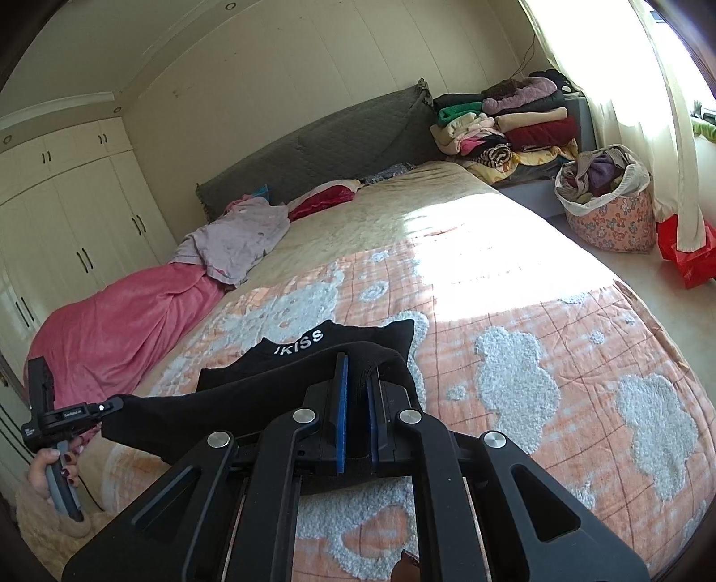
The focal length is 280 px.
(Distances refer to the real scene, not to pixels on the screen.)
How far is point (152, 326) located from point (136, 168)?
108.16 inches

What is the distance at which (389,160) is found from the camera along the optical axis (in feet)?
5.99

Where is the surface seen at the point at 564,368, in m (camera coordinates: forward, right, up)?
(0.224, 0.224, -0.080)

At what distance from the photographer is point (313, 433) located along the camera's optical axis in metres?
0.07

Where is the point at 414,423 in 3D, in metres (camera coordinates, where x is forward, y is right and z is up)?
(0.071, 0.017, -0.037)

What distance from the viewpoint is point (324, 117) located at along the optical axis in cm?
188.4

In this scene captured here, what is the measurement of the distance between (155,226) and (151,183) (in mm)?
507

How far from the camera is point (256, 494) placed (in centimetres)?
4.5

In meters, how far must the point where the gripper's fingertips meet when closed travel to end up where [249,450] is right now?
0.07

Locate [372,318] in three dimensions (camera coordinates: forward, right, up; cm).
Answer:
(46.5, 2.9, -4.1)

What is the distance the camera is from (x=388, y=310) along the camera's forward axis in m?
0.46

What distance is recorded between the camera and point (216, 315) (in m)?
0.79

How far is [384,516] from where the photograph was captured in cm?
18.4

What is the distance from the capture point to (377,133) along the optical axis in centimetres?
176.3

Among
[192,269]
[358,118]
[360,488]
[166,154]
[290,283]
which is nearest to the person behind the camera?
[360,488]

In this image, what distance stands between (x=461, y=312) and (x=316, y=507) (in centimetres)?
31.8

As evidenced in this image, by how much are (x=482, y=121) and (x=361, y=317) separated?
148.0 centimetres

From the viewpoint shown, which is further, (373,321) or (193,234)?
(193,234)

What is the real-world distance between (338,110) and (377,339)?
2.17 m

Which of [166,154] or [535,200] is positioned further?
[166,154]

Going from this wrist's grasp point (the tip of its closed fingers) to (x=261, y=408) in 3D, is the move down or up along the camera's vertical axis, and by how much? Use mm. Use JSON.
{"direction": "down", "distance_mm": 33}

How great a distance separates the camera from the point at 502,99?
3.794 ft

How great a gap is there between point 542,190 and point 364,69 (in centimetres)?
165.1

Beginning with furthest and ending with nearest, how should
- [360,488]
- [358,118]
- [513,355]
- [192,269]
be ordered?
[358,118]
[192,269]
[513,355]
[360,488]

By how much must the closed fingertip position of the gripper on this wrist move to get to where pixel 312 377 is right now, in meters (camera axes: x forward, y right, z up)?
(0.009, -0.024, -0.007)

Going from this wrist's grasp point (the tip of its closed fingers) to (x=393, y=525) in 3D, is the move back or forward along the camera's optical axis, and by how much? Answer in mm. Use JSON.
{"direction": "forward", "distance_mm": 44}

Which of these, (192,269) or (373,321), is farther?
(192,269)
